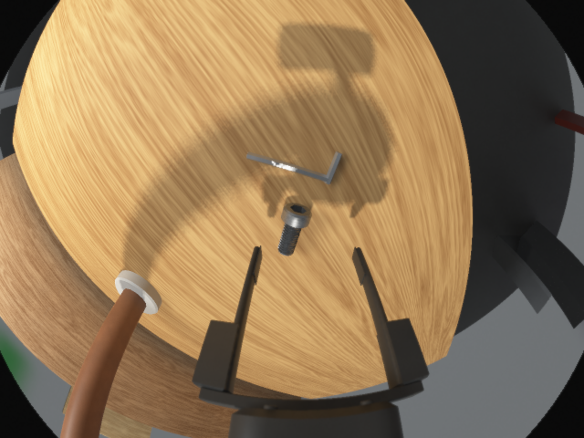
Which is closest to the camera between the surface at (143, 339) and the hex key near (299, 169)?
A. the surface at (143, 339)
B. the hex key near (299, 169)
B
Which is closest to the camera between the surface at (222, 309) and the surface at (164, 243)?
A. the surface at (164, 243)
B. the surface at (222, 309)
A
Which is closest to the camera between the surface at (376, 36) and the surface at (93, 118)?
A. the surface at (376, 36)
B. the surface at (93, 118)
A
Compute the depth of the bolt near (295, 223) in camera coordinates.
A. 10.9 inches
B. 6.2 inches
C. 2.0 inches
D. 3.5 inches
B
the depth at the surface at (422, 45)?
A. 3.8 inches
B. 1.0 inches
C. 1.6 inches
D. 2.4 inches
A
